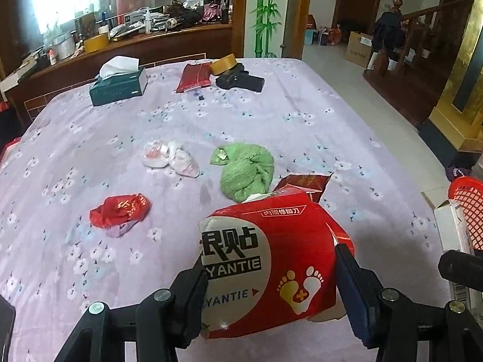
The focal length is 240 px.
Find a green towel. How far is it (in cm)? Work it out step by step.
Location: (249, 164)
Edge pixels: (221, 177), (273, 158)
Span in pixels = √((273 − 221)² + (177 − 158)²) = 55 px
Real span ≈ 6.8 cm
Distance = focal length × real span ÷ span in pixels = 240 × 6.8 ÷ 55 = 29.7 cm
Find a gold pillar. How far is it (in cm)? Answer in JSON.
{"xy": [468, 110], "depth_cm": 134.4}
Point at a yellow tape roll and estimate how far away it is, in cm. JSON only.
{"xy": [223, 64], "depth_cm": 54.8}
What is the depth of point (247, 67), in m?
0.617
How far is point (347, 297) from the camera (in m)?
0.090
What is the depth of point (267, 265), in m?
0.099
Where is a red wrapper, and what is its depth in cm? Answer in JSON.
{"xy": [120, 209], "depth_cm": 24.7}
